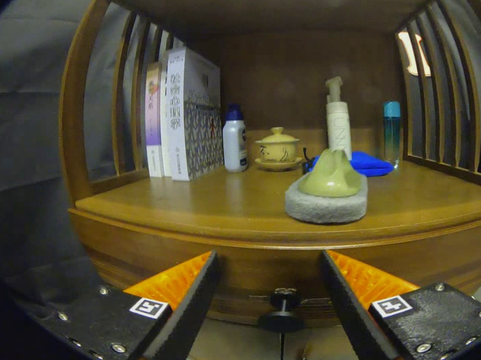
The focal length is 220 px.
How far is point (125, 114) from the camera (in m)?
0.316
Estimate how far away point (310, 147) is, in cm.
50.2
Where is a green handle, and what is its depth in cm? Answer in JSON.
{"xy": [331, 176], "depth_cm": 18.8}
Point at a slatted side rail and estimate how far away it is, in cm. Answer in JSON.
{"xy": [436, 105], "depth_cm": 30.2}
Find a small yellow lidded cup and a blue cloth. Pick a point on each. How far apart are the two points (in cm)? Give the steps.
Small yellow lidded cup: pixel (277, 146), depth ~ 38.9 cm
Blue cloth: pixel (372, 163), depth ~ 33.6 cm
Gap in the image plane ~ 15.7 cm
Depth gap = 38.9 - 33.6 = 5.3 cm
Straight-line distance = sqrt(gap in the image plane**2 + depth gap**2) = sqrt(15.7**2 + 5.3**2) = 16.6 cm
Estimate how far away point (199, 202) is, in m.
0.231
